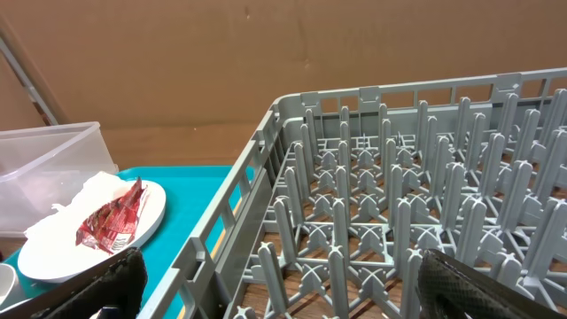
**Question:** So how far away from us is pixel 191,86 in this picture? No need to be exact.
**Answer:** Maybe 679 mm.

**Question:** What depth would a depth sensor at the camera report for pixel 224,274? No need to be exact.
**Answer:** Approximately 255 mm.

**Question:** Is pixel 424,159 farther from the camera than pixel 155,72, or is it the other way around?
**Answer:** Farther: pixel 155,72

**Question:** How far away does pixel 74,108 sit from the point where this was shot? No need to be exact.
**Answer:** Somewhere near 840 mm.

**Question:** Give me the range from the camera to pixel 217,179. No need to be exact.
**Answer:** About 475 mm.

